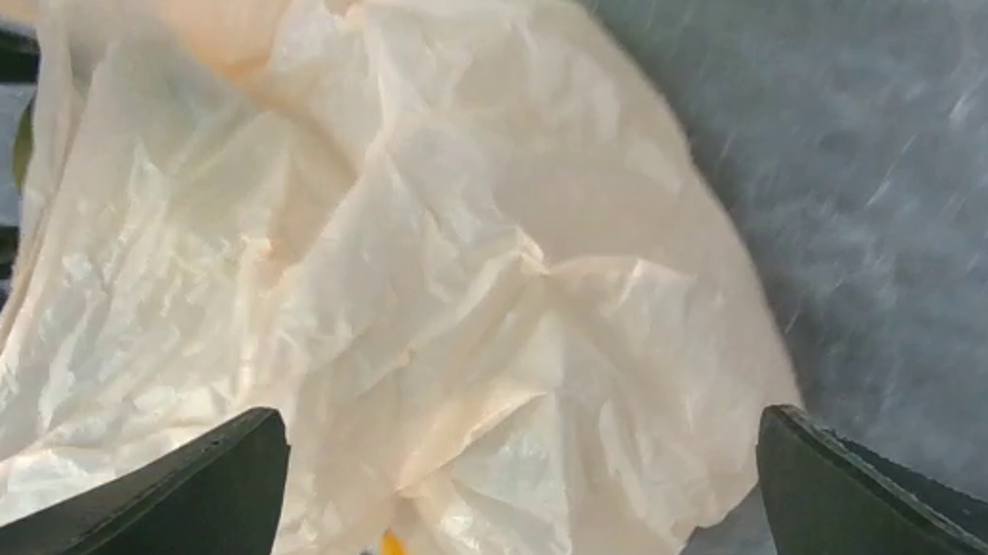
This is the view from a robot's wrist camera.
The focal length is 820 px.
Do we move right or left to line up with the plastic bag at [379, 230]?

Left.

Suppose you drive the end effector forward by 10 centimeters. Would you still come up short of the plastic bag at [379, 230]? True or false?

False.

